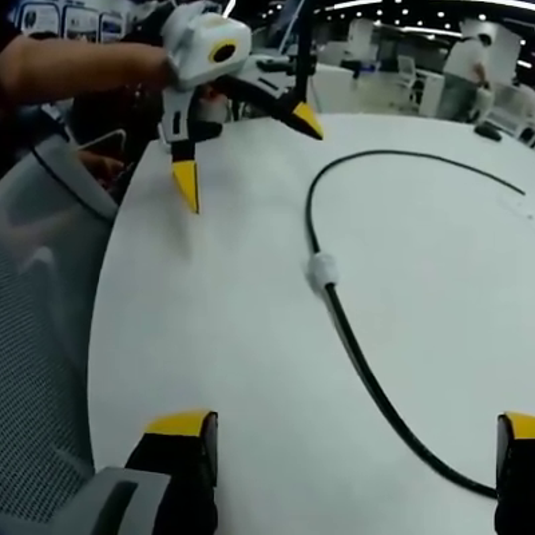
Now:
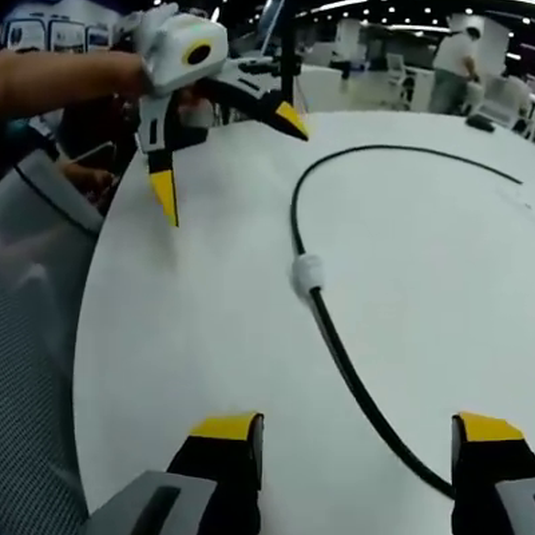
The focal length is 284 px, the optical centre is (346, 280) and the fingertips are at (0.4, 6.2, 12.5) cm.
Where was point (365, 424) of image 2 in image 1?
[378, 418]
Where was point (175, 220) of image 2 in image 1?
[196, 208]
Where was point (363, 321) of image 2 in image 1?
[374, 319]
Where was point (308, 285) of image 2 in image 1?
[323, 281]
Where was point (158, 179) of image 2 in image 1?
[180, 168]
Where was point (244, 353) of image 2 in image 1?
[260, 344]
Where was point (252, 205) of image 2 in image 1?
[265, 200]
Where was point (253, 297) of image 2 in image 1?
[269, 290]
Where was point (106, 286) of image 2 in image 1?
[121, 273]
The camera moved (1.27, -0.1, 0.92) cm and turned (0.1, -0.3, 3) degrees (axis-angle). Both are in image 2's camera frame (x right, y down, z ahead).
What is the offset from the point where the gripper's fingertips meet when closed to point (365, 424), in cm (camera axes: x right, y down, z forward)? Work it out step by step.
Same point in image 1: (378, 418)
Lens distortion: large, but it mostly cancels out here
With the camera's turn undone = (378, 418) rotated by (-0.1, 0.3, -3) degrees = (387, 417)
Parallax in x = 387 - 365 = 22 px
Pixels from centre = 387 - 346 = 41 px
Depth = (focal length · move right - pixels from centre · move ahead) / parallax = (284 · 1.27 - 41 · 0.92) / 22 = (360.68 - 37.72) / 22 = 322.96 / 22 = 14.7 cm
Right of the camera ≈ 1.1 cm
Down from the camera ≈ 8.2 cm
Offset = (right, down, depth) - fingertips = (1.1, 8.2, 14.7) - (0.4, 6.2, 12.5) = (0.7, 2.0, 2.2) cm
Would closing now pinch that exact spot? no
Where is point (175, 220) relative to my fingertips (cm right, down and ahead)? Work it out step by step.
Same point in image 1: (196, 208)
Lens distortion: too large to triangulate
Estimated depth ≈ 20.1 cm
Right of the camera ≈ -14.1 cm
Down from the camera ≈ -5.0 cm
Offset = (right, down, depth) - fingertips = (-14.1, -5.0, 20.1) - (0.4, 6.2, 12.5) = (-14.5, -11.2, 7.6) cm
Would closing now pinch that exact spot? no
